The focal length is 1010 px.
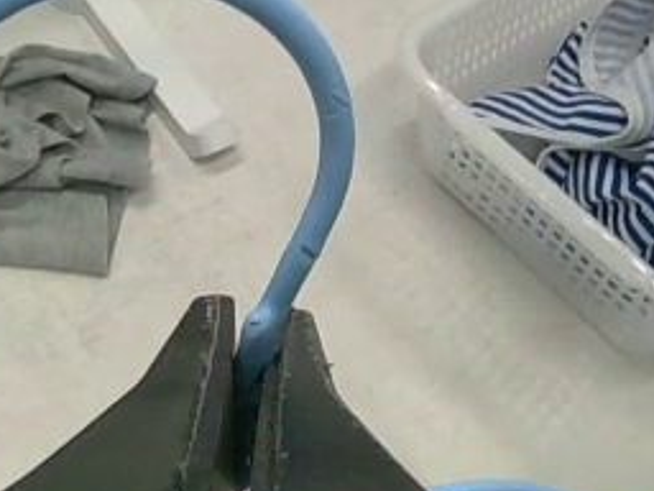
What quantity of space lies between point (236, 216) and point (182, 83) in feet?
0.320

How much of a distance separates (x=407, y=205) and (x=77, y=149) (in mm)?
212

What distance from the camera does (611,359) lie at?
619 millimetres

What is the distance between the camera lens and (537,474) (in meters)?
0.568

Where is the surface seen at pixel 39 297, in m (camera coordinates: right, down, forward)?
(-0.163, 0.029, 0.566)

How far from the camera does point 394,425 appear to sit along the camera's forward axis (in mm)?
567

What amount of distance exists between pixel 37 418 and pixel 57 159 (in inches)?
6.11

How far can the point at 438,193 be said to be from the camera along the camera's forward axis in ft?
2.182

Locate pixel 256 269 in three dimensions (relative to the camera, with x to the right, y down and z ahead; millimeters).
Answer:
(-43, 14, 605)

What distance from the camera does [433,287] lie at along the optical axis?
624 mm

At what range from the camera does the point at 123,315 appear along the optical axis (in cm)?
57.0

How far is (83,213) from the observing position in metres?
0.587

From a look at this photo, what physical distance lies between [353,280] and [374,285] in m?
0.013

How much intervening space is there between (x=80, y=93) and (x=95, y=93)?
1.0cm

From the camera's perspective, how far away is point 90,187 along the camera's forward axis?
59.6 centimetres

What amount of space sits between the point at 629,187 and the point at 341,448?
52.5 cm

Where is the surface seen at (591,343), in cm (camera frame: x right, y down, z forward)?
(16.1, 6.0, 62.4)

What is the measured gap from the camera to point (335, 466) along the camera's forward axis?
0.087m
